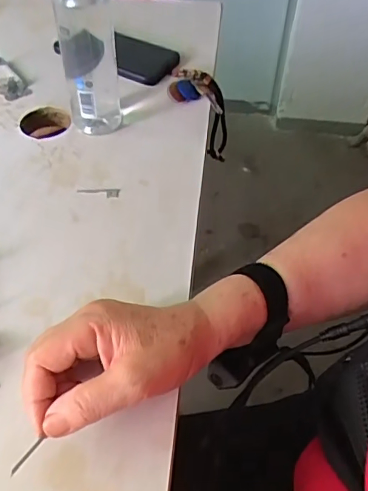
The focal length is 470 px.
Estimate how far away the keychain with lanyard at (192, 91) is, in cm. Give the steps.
Edges: (174, 69), (225, 147)
True span ≈ 12.2 cm
Span in pixels = √((225 − 174)² + (147 − 69)²) = 93 px
Distance = focal length × true span ÷ span in pixels = 470 × 12.2 ÷ 93 = 61.7 cm
